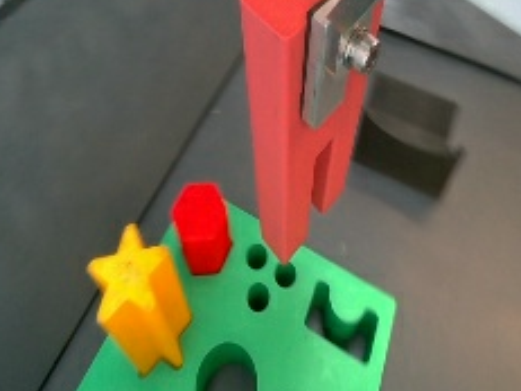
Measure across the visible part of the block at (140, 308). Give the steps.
Actual span ~ 9.9 cm
Opposite edges: (121, 242), (157, 361)
Span in pixels = sqrt((157 - 121)**2 + (361 - 242)**2) = 124 px
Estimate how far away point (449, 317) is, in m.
0.378
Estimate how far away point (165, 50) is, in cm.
47.1
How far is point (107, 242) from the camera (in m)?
0.394
